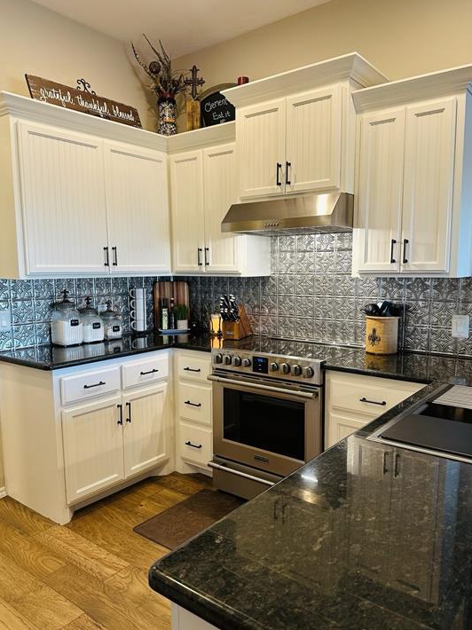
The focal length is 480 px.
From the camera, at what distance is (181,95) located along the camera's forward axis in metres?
3.99

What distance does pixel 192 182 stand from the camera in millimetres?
3538

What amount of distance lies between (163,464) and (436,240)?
93.6 inches

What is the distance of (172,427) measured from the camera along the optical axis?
348 centimetres

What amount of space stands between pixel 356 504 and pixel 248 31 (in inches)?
137

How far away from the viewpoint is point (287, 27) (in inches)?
131

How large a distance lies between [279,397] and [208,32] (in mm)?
2692

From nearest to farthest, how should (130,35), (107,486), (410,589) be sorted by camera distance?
(410,589)
(107,486)
(130,35)

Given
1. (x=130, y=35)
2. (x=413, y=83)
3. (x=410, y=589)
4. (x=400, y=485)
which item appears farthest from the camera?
(x=130, y=35)

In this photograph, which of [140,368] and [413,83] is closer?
[413,83]

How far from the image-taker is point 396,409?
180 centimetres

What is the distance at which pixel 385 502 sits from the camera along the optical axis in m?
1.10

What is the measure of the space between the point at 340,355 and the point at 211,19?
8.13 ft

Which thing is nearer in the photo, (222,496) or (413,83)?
(413,83)

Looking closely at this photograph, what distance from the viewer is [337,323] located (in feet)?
10.6

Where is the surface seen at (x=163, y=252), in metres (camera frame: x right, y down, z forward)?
(-0.55, -0.48, 3.66)

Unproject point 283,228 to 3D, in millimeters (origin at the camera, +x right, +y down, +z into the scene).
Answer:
(276, -502, 2779)

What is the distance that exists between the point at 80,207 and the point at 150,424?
1.53m

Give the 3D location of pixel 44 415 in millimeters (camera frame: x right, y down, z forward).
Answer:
(-1121, 591, 2795)

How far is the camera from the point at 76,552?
2561 mm

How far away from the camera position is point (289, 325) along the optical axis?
136 inches

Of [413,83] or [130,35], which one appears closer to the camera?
[413,83]

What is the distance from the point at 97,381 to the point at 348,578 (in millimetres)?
2359
